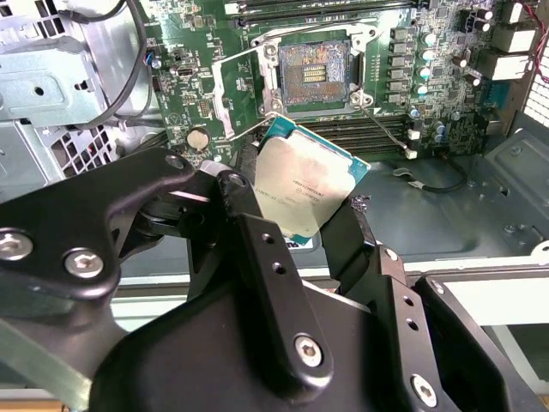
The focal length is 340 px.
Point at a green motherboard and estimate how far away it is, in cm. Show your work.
Position in the image: (243, 62)
Edge pixels: (153, 81), (508, 81)
Apparent size = 508 - 153 = 355 px
Actual size ~ 30.0 cm
Distance = focal length * actual size / apparent size = 340 * 30.0 / 355 = 28.7 cm
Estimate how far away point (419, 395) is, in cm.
6.5
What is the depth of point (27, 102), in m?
0.228
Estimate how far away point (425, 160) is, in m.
0.336
